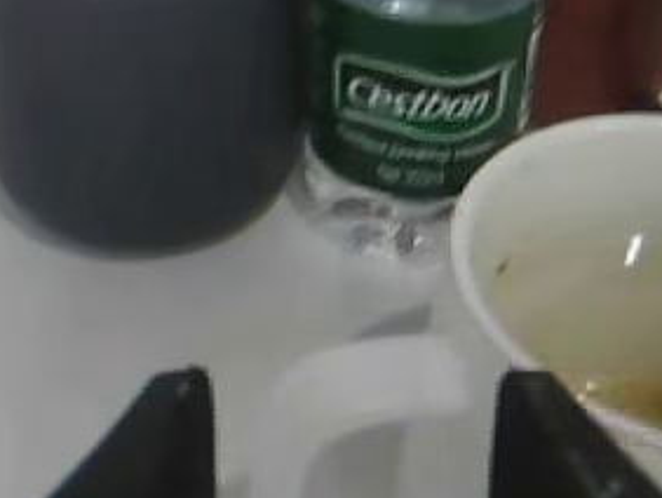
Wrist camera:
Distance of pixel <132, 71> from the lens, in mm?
About 264 mm

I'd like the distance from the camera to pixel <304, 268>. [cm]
About 30.5 cm

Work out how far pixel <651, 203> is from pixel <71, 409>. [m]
About 0.136 m

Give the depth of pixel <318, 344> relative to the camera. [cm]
About 28.6 cm

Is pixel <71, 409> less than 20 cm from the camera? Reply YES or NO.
NO

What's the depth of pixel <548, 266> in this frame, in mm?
About 230 mm

